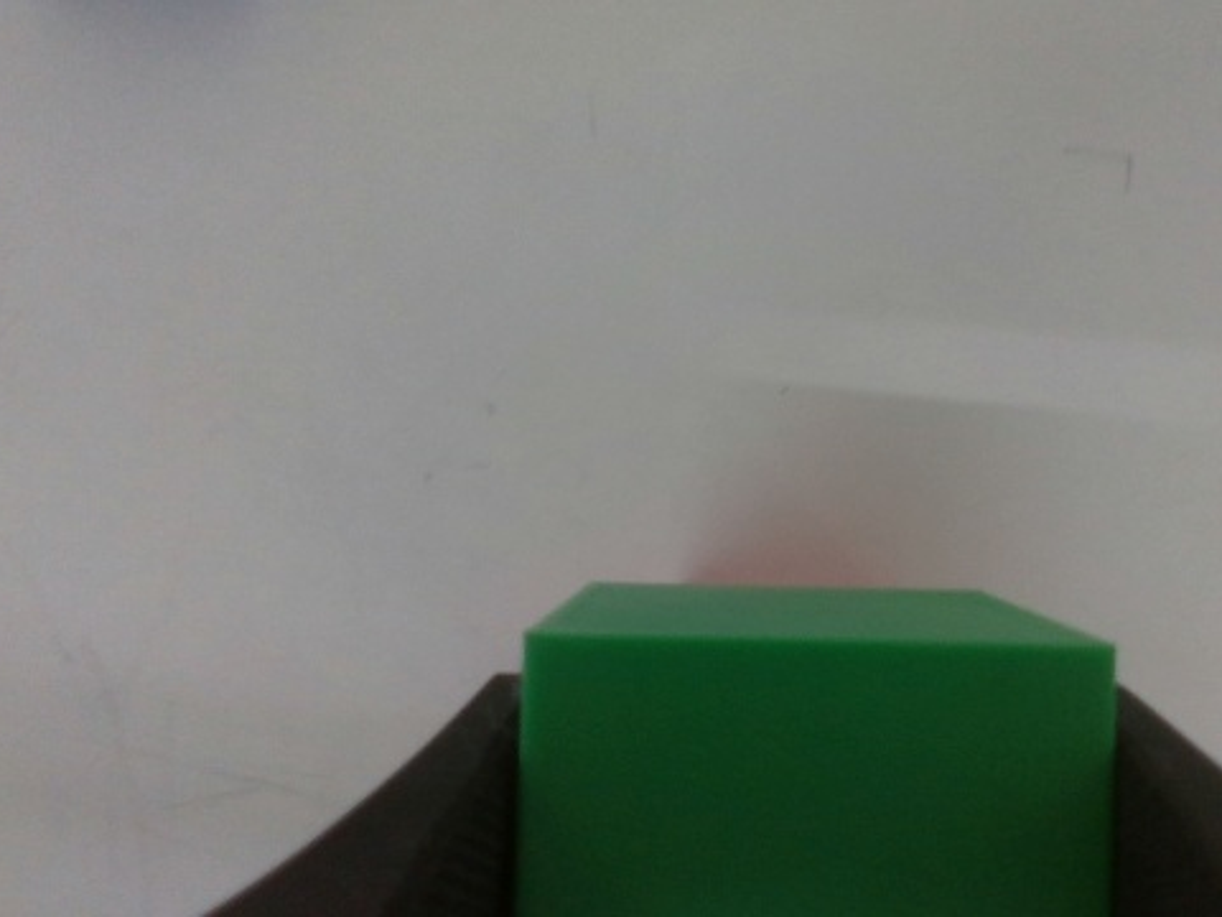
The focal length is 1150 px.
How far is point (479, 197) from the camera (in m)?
0.245
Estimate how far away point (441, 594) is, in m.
0.248
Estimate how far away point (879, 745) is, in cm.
10.7
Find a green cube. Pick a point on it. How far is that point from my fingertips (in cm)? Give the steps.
Where the fingertips would meet: at (797, 763), depth ~ 11.9 cm
Green cube: at (815, 752), depth ~ 10.7 cm
Ahead = object depth - fingertip depth = 10.7 - 11.9 = -1.2 cm
Right of the fingertips ~ 0.1 cm
Down from the fingertips ~ -0.4 cm
Distance = sqrt(ahead**2 + right**2 + down**2) = sqrt((-1.2)**2 + 0.1**2 + (-0.4)**2) = 1.3 cm
